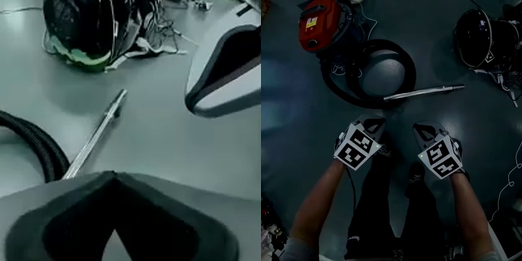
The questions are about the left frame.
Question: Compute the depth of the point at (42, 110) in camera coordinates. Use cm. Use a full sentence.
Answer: The distance between the lens and the point at (42, 110) is 61.9 cm.

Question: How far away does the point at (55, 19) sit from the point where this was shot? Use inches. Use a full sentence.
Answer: In camera coordinates, the point at (55, 19) has a depth of 20.7 in.

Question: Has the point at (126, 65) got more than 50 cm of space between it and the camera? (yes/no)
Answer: yes

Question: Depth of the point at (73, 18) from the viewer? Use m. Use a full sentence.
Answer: Seen from the camera, the point at (73, 18) lies at a depth of 0.504 m.

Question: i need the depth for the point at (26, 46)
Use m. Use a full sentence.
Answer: Along the camera's viewing axis, the point at (26, 46) is 0.764 m out.

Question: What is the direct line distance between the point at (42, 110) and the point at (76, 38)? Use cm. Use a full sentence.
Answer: The segment joining the point at (42, 110) and the point at (76, 38) has a length of 27.4 cm.

